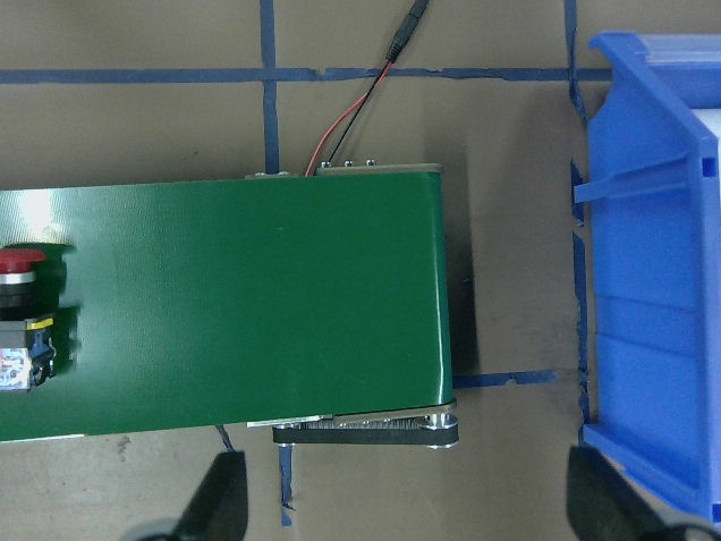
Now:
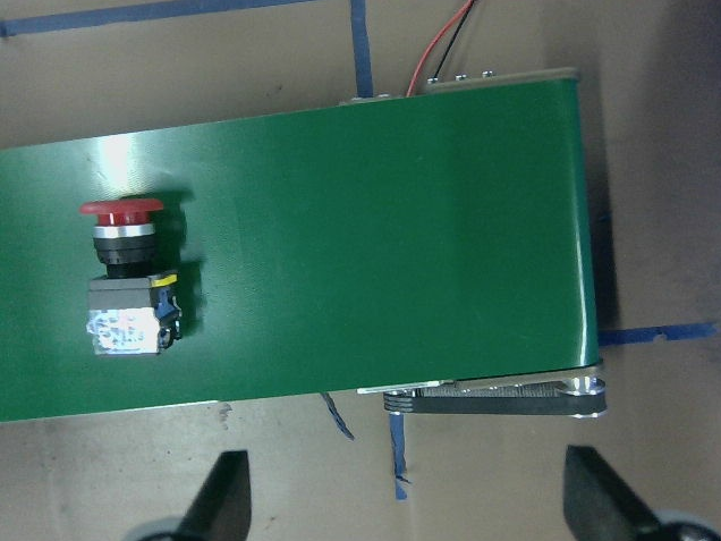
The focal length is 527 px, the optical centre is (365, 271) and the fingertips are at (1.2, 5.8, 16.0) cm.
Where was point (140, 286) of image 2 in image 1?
[15, 328]
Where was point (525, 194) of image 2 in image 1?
[394, 262]
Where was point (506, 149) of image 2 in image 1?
[379, 225]
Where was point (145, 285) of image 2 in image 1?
[21, 327]
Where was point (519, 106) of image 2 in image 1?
[392, 191]
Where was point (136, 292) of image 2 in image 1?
[11, 333]
